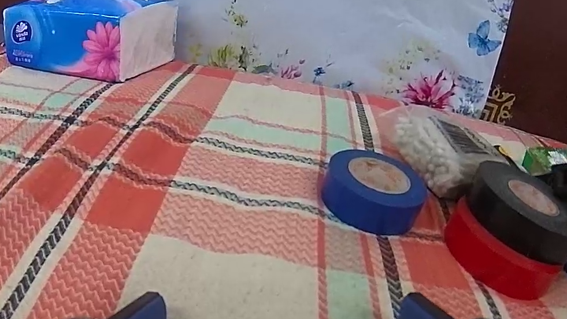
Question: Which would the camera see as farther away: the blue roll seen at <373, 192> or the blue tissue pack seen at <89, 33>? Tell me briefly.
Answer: The blue tissue pack is further away.

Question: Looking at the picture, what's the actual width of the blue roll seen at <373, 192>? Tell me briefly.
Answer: The blue roll seen at <373, 192>: about 0.052 m.

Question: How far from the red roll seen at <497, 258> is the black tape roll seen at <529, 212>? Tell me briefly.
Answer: That's roughly 0.031 m.

